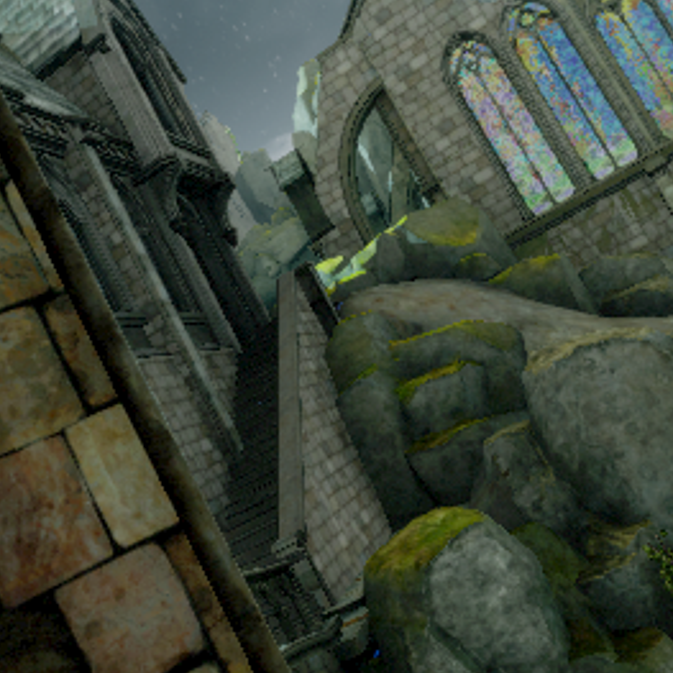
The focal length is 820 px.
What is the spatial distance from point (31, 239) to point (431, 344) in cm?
1818

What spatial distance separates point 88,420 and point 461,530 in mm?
10152

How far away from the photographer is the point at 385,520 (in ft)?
62.5

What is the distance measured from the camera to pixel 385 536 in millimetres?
18526

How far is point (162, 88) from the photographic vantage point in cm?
2619

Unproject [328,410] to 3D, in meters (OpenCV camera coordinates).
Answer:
(-0.30, 1.78, 19.47)

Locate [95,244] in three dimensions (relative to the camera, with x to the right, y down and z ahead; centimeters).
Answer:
(-589, -221, 1924)

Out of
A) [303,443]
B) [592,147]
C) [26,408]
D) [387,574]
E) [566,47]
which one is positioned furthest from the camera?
[592,147]

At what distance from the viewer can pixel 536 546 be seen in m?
13.7

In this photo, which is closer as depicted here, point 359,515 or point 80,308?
point 80,308

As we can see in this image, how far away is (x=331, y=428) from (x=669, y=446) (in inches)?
298

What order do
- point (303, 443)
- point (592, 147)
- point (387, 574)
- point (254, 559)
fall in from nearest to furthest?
point (387, 574) → point (254, 559) → point (303, 443) → point (592, 147)

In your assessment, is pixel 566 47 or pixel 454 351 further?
pixel 566 47

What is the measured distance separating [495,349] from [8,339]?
1823 centimetres

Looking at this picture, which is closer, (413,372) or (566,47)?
(413,372)

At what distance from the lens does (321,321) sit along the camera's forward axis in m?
22.6

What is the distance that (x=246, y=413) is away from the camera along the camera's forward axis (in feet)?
66.2

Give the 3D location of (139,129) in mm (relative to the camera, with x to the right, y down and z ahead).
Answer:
(-5667, -5824, 22726)

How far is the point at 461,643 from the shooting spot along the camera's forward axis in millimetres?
11671

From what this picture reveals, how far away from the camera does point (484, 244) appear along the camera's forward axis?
26549 mm

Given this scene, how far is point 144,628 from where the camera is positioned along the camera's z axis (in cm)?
260

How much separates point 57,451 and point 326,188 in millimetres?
28572

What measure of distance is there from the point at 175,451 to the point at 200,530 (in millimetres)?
285
